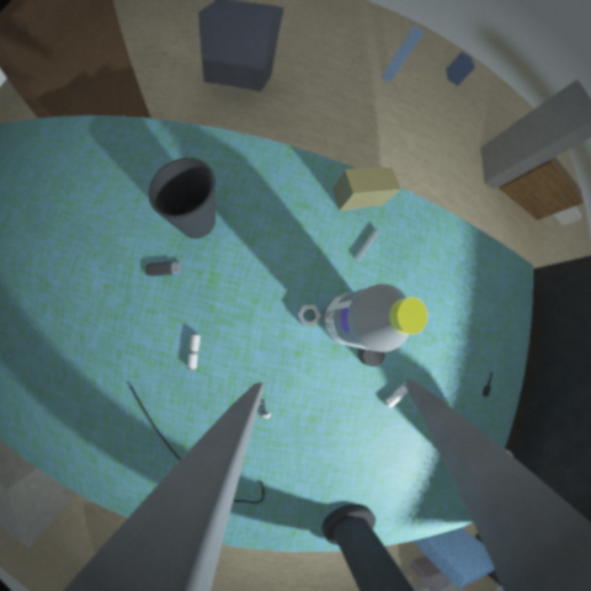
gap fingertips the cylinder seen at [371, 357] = 0.24 metres
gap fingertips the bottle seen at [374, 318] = 0.13 metres
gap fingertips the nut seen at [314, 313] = 0.23 metres
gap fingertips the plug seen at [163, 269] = 0.29 metres
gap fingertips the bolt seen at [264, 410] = 0.24 metres
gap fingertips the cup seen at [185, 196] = 0.30 metres
